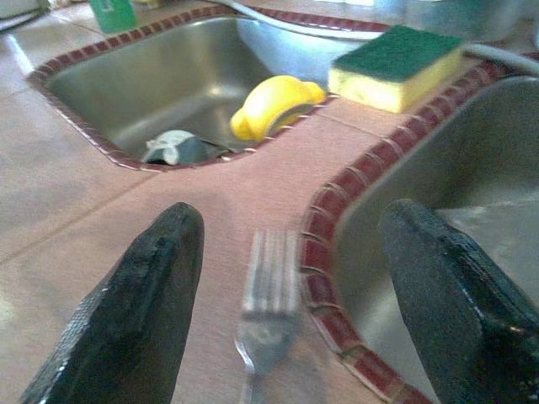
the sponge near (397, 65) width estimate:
9.8 centimetres
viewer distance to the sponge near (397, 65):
24.8 centimetres
